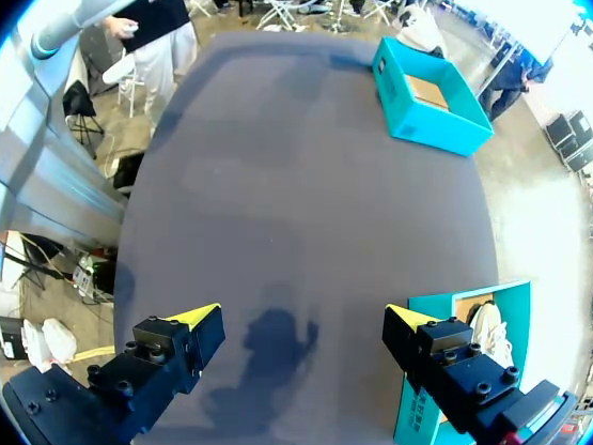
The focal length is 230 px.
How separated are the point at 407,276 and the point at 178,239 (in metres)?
0.481

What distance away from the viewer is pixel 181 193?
448 millimetres

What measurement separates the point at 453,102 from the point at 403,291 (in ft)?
2.246

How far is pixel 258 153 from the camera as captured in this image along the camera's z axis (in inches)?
19.20

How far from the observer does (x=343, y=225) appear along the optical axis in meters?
0.448

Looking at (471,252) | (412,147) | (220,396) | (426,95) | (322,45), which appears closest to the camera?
(220,396)

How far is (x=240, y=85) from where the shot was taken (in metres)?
0.563

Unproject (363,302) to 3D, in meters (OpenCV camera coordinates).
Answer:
(0.129, 0.154, 0.402)

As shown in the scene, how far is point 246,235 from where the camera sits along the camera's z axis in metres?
0.429

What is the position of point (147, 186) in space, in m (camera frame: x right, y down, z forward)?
(-0.355, -0.086, 0.448)

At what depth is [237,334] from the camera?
0.370 meters

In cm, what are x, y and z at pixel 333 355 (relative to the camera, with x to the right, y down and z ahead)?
(6.9, 25.1, 36.7)

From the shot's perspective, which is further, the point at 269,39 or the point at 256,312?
the point at 269,39

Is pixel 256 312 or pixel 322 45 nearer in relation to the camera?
pixel 256 312

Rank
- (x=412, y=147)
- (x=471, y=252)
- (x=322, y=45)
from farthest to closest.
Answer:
1. (x=322, y=45)
2. (x=412, y=147)
3. (x=471, y=252)

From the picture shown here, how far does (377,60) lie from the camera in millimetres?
571

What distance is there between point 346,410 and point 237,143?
0.631 metres

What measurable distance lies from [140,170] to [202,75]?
37.8 centimetres

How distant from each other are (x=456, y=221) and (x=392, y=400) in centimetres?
45.6

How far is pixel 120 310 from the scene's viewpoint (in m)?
0.356

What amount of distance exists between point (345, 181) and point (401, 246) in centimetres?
18.6

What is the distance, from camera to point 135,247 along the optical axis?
0.403 m
